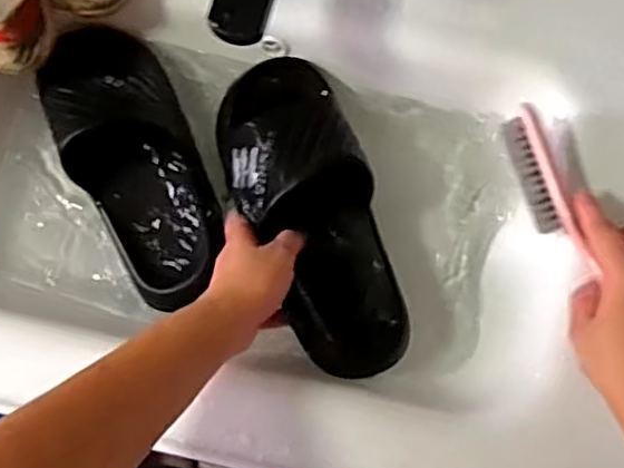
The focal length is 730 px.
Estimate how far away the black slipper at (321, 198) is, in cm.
58.9
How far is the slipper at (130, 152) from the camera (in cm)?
61.2
